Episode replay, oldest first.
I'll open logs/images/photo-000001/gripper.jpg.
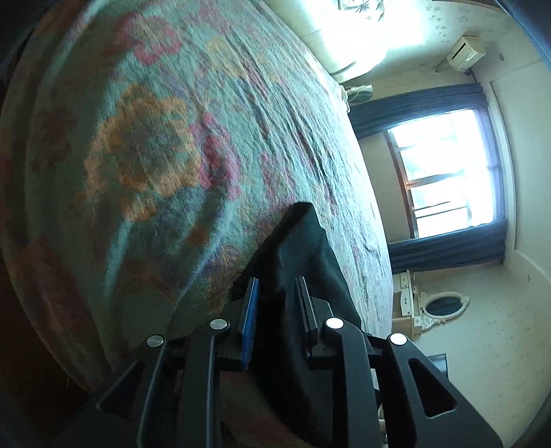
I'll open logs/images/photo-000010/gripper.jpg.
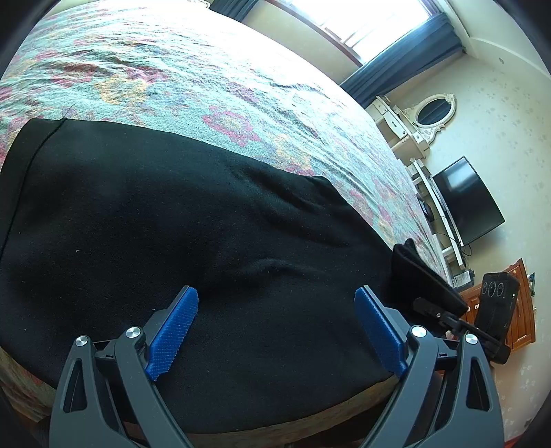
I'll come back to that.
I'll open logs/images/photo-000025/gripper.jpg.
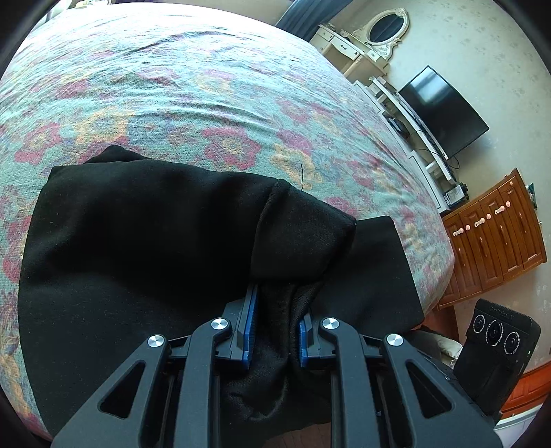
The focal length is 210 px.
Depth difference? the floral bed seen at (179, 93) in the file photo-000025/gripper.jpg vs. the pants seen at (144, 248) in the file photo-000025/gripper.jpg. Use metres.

The floral bed seen at (179, 93) in the file photo-000025/gripper.jpg sits 0.12 m further back.

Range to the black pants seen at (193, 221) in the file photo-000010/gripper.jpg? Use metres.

About 0.13 m.

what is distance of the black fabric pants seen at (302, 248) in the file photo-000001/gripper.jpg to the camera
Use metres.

I'd estimate 0.22 m.

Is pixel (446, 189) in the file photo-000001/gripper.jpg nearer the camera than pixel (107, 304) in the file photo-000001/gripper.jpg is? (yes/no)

no

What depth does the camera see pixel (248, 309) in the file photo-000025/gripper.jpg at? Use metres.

That's 0.09 m.

